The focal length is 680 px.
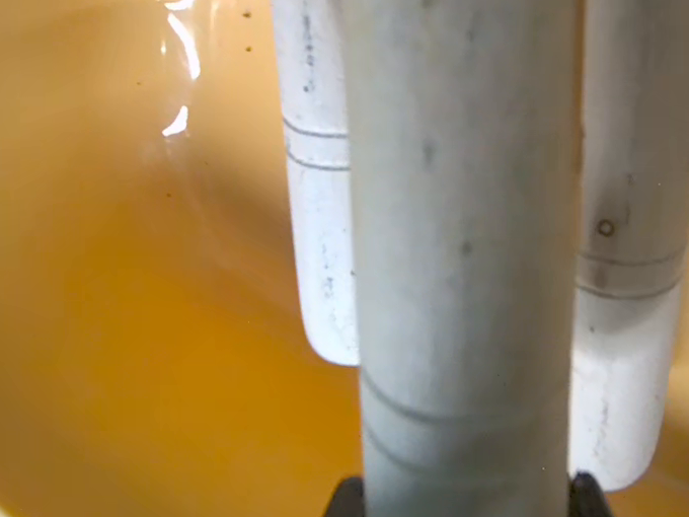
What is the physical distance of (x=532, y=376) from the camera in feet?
0.210

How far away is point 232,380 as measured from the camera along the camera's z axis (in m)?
0.164

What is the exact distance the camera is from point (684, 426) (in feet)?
0.474

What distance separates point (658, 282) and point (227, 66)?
9.9 centimetres

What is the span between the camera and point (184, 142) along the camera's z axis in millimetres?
168

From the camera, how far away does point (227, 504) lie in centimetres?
15.3

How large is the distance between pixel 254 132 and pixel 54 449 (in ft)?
0.231

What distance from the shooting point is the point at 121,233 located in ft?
0.547

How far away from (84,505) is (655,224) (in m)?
0.118

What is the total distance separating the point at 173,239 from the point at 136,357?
26 mm

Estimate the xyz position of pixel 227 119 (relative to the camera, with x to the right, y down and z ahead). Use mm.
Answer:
(-26, -31, 161)

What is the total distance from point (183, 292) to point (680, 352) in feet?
0.361

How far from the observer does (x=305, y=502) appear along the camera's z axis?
0.154 meters

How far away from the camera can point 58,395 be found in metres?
0.157

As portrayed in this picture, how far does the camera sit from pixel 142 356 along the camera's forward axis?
0.534 ft

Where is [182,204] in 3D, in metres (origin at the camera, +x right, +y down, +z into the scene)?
(-0.037, -0.013, 0.173)

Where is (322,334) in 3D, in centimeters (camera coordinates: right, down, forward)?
(-0.3, 1.3, 14.3)
